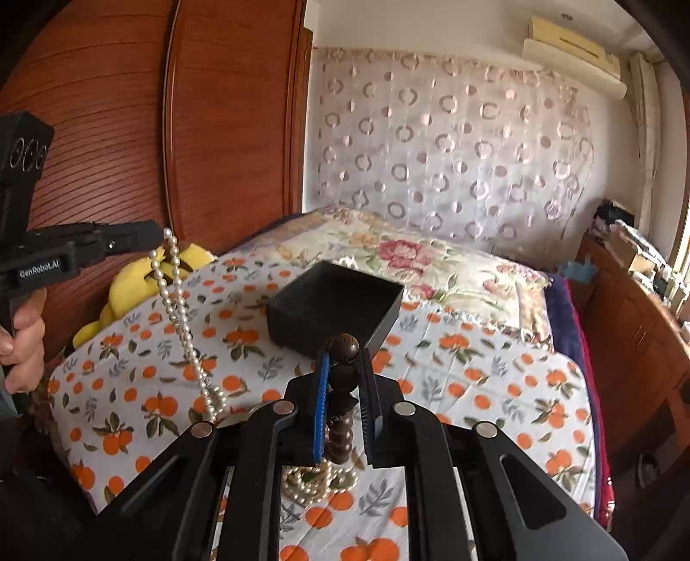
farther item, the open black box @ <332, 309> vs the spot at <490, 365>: the open black box @ <332, 309>
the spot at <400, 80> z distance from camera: 5.0 feet
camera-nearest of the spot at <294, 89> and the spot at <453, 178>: the spot at <294, 89>
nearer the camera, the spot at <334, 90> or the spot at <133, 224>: the spot at <133, 224>
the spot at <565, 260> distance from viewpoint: 5.1 feet
